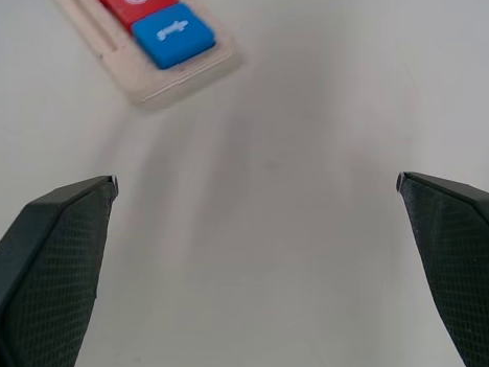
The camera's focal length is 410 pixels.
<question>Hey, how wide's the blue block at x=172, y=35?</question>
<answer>Around 3.0 cm across.</answer>
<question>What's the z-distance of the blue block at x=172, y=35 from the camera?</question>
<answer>Maybe 19.5 cm.</answer>
